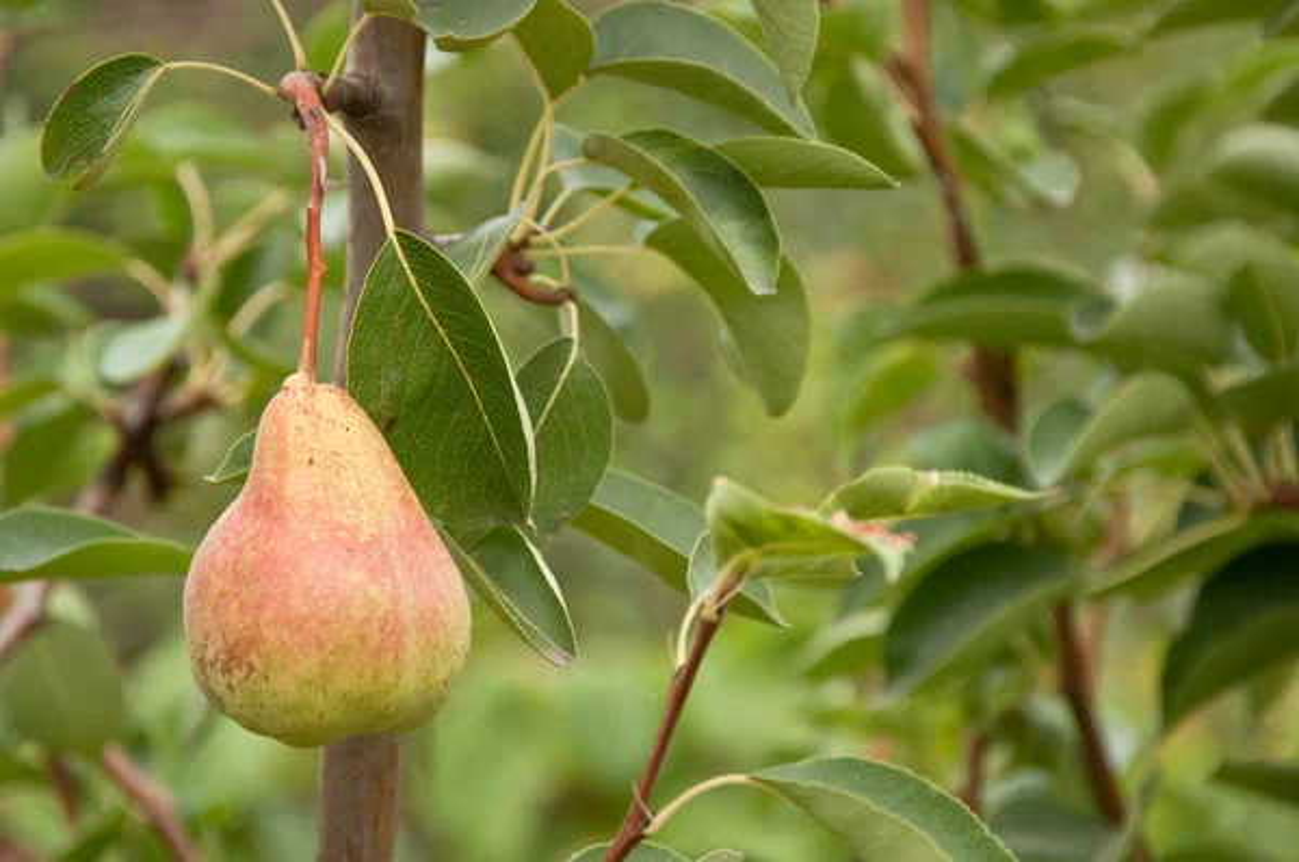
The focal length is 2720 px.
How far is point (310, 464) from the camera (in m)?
0.688
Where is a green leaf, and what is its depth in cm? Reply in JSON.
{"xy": [442, 388], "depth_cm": 72.8}
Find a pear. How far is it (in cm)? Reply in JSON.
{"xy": [323, 585], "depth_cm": 66.1}
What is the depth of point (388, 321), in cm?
72.3
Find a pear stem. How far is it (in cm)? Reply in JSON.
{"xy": [319, 174], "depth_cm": 68.2}
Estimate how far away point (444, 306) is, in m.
0.719
